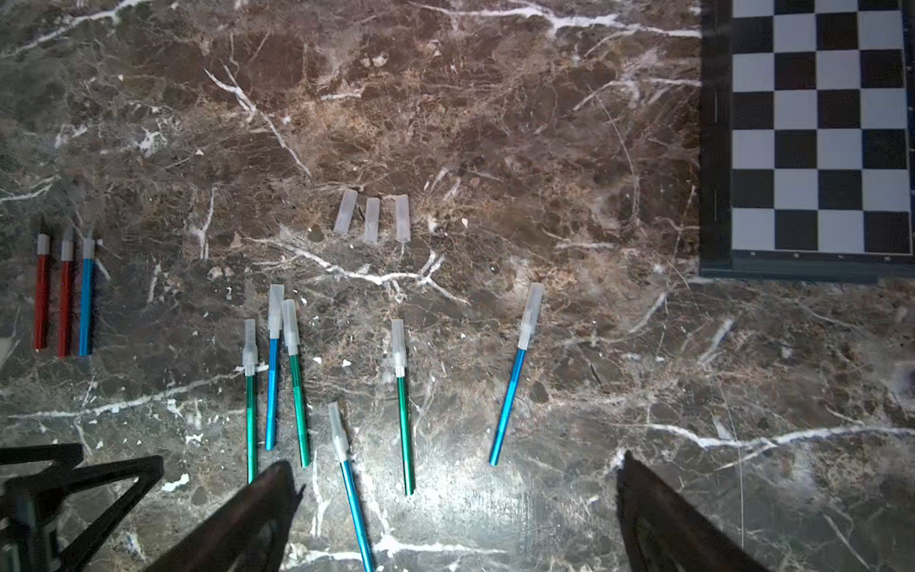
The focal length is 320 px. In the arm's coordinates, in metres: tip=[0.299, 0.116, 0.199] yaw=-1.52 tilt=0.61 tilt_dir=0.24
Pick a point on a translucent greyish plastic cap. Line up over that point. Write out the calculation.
Translucent greyish plastic cap: at (344, 215)
Spot straight below the gripper: (482, 387)
Error right in the picture ≈ -0.128 m
Error up in the picture ≈ 0.145 m
Picture right, in the arm's axes = (cos(yaw), sin(yaw)) = (cos(-1.52), sin(-1.52)) = (0.051, -0.999)
Picture up, in the arm's axes = (-sin(yaw), cos(yaw)) = (0.999, 0.051)
Move = error right × picture right + error up × picture up = -0.128 × (0.051, -0.999) + 0.145 × (0.999, 0.051) = (0.138, 0.135) m
Target = tip + move = (0.299, 0.116) + (0.138, 0.135) = (0.437, 0.251) m
Distance to move = √(0.138² + 0.135²) = 0.193 m
Already lined up (within 0.02 m)? 0.193 ≥ 0.02, so no
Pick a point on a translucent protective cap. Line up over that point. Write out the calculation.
Translucent protective cap: at (535, 296)
Spot straight below the gripper: (482, 387)
Error right in the picture ≈ 0.045 m
Error up in the picture ≈ 0.072 m
Picture right, in the arm's axes = (cos(yaw), sin(yaw)) = (cos(-1.52), sin(-1.52)) = (0.051, -0.999)
Picture up, in the arm's axes = (-sin(yaw), cos(yaw)) = (0.999, 0.051)
Move = error right × picture right + error up × picture up = 0.045 × (0.051, -0.999) + 0.072 × (0.999, 0.051) = (0.074, -0.041) m
Target = tip + move = (0.299, 0.116) + (0.074, -0.041) = (0.373, 0.075) m
Distance to move = √(0.074² + (-0.041)²) = 0.085 m
Already lined up (within 0.02 m)? 0.085 ≥ 0.02, so no
